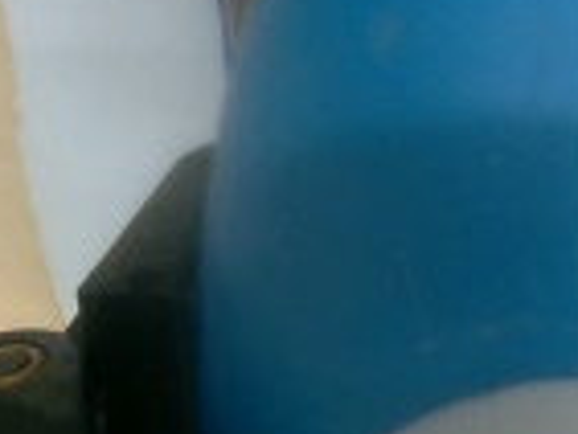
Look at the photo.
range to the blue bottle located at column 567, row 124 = 62 millimeters
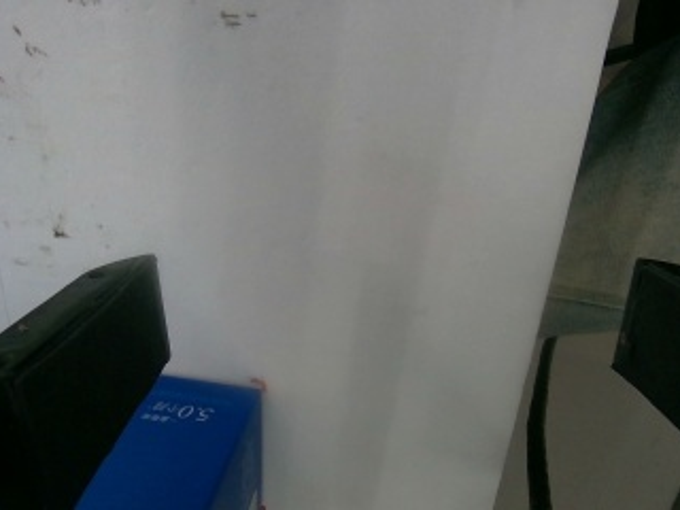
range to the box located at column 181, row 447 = 218 millimeters
